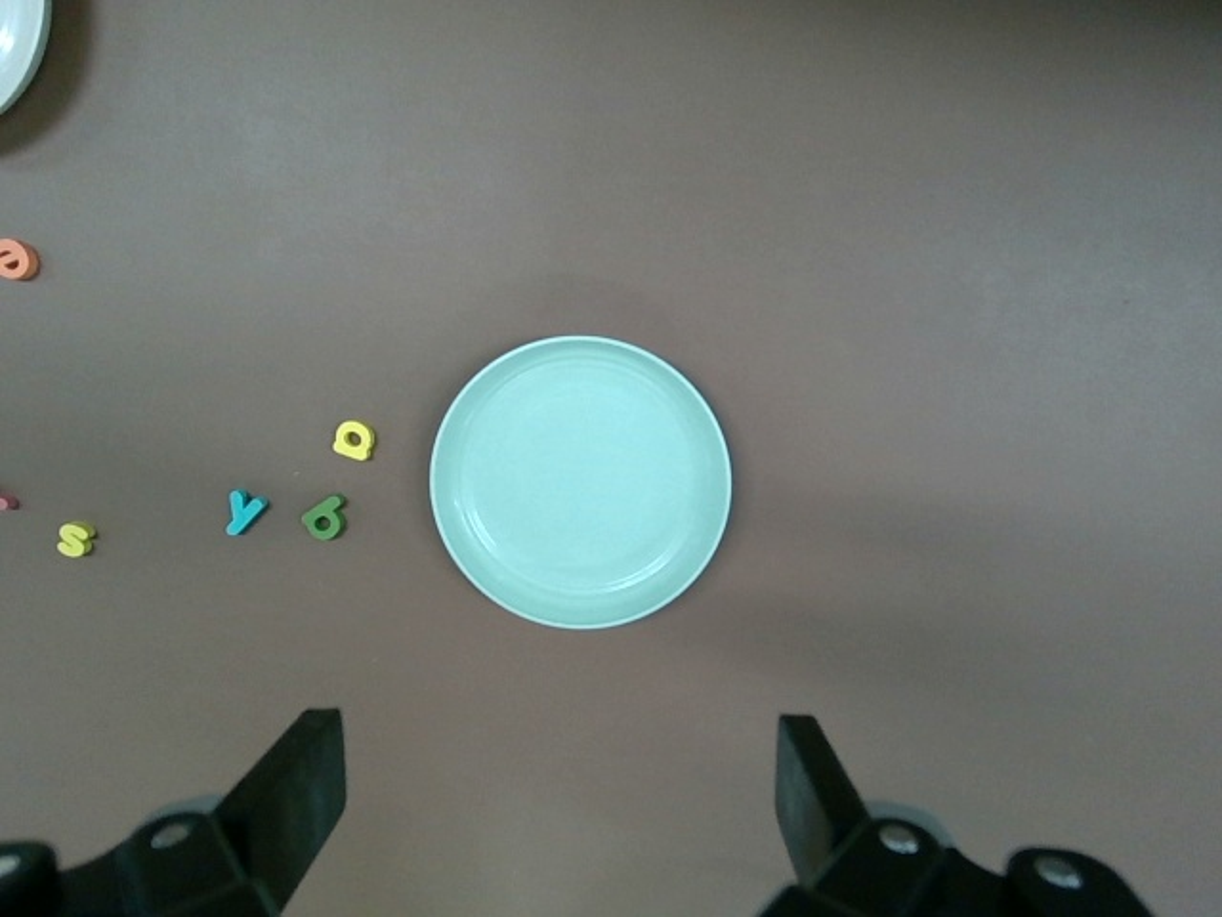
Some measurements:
- Tell me the width of the plate at (579, 476) in the real world. Use centimeters. Leave out the unit.
= 19.7
- What depth does the camera see the plate at (579, 476) at (centimeters)? Leave out the unit.
= 50.5
